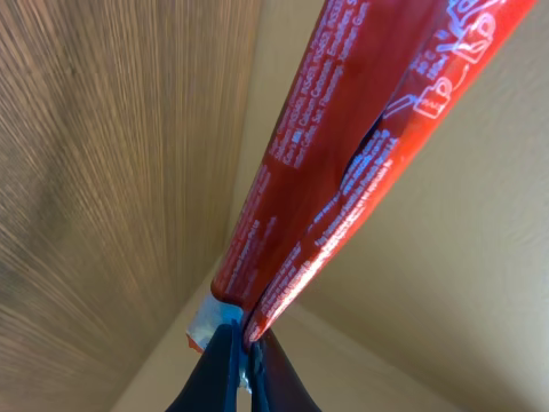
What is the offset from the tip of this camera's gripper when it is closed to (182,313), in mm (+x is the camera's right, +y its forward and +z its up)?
(-159, 565, -159)

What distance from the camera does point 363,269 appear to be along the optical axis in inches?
18.74

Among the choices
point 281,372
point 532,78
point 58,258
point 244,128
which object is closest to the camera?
point 281,372

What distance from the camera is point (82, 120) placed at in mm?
154

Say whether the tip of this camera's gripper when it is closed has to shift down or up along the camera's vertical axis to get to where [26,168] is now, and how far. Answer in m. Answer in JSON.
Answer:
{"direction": "up", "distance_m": 0.050}

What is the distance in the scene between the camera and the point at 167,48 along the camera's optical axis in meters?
0.18

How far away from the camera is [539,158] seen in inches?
9.99

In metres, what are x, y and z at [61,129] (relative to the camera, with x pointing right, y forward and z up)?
(-0.088, 0.145, 0.031)

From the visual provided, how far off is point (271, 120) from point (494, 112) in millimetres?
182

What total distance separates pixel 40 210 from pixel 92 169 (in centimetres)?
3.2

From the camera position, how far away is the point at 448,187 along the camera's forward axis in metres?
0.31

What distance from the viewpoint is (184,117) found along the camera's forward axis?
24.3 cm

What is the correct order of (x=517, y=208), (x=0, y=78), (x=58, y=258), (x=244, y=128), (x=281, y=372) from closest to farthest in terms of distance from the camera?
(x=281, y=372) < (x=0, y=78) < (x=58, y=258) < (x=517, y=208) < (x=244, y=128)

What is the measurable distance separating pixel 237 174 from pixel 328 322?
352mm

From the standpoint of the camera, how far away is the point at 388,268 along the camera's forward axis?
1.459 ft

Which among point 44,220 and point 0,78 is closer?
point 0,78

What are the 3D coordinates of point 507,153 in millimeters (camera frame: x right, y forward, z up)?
(156, 261, 35)

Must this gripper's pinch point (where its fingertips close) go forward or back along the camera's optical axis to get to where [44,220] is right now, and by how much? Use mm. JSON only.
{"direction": "forward", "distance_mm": 72}

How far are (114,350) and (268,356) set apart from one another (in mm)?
401

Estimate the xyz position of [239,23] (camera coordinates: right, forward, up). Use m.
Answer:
(-0.023, 0.242, 0.120)

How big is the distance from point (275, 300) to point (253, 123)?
30.6 cm

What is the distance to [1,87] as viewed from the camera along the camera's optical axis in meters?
0.11

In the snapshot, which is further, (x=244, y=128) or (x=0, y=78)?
(x=244, y=128)

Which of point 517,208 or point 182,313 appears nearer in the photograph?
point 517,208

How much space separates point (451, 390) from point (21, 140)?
72.1 cm

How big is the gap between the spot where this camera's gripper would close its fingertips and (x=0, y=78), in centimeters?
10.9

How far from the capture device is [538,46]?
0.672 ft
